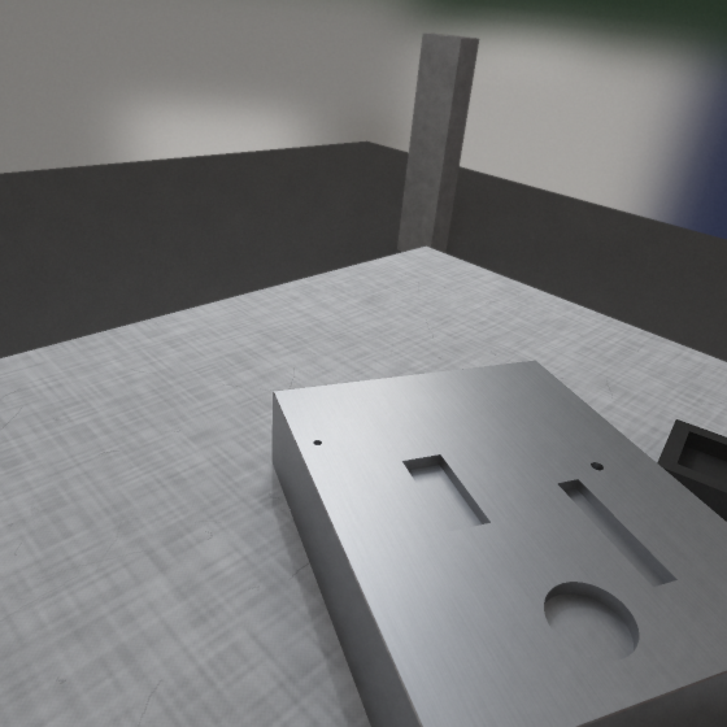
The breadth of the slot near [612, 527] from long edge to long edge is 1.2 cm.
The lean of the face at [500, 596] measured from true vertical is 90°.
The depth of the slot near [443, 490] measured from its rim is 0.6 cm.
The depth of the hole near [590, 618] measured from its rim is 0.6 cm.
